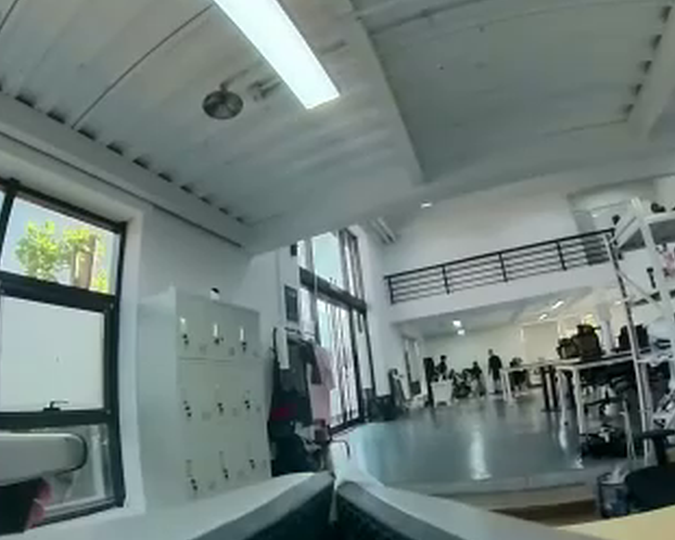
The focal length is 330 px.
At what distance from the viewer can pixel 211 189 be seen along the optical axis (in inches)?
104.30

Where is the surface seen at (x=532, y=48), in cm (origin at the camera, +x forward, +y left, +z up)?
(160.0, -110.7, 132.5)

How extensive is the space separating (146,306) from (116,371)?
545 mm

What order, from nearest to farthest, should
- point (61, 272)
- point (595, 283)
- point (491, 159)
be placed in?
point (61, 272)
point (491, 159)
point (595, 283)

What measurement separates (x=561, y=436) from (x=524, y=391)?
2.32 metres

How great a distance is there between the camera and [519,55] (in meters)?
1.65

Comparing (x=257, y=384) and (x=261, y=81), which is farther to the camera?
(x=257, y=384)

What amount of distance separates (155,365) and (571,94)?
10.830 feet

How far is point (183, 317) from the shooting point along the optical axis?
190.4cm

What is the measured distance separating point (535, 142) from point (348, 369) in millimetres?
3438

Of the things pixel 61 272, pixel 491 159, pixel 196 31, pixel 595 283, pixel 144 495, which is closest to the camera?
pixel 196 31

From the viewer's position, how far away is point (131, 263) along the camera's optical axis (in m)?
2.22

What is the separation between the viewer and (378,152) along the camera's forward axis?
8.081ft

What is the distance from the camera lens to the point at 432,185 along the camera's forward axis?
259.2 cm

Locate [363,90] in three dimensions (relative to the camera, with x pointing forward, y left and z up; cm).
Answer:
(190.0, -15.1, 109.4)

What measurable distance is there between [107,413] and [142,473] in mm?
485

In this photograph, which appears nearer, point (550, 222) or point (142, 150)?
point (142, 150)

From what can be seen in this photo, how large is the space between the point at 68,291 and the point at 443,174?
2.88 meters

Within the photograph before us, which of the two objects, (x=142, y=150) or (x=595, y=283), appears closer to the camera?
(x=142, y=150)

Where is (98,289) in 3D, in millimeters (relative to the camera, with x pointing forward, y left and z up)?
(2110, 1746, -95)

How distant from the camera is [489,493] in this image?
1821 mm

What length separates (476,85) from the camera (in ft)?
6.22

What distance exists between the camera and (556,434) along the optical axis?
8.426 ft
